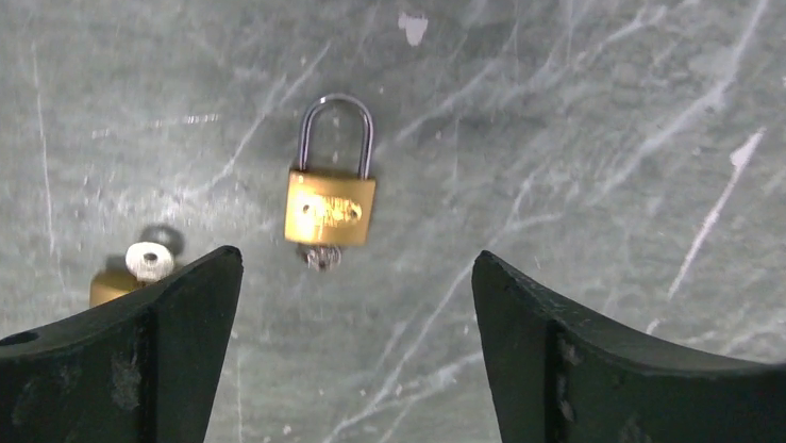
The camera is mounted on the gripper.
How much jaw opening does the padlock at (330,196) require in centimeters? A rough figure will do.
Around 3cm.
If I drew a straight line from the padlock at (330,196) to the shackle at (336,97), how long would it be in centimeters? A rough figure will do.
Around 4cm.
Before I go further, how long is the padlock at (330,196) in centimeters? A rough figure will do.
Around 6cm.
distance from camera to the shackle in centimeters? A rough figure will do.
Around 19cm.
